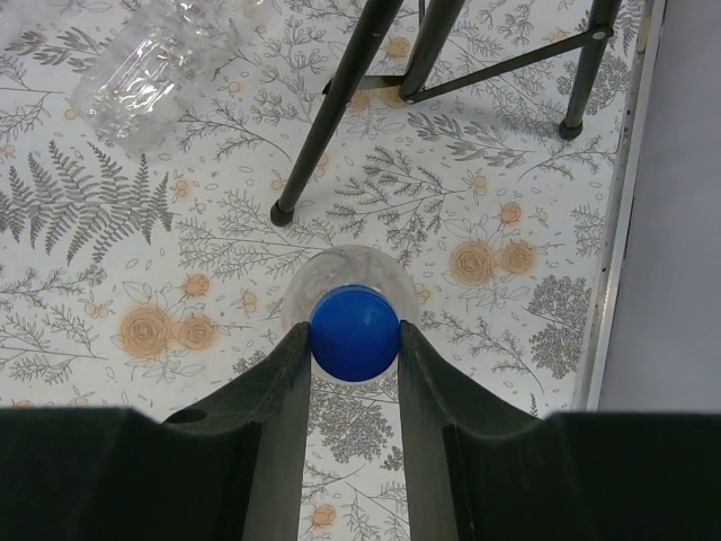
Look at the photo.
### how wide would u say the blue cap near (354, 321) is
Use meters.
About 0.03 meters.

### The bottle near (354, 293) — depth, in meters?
About 0.14 meters.

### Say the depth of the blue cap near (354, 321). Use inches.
About 5 inches.

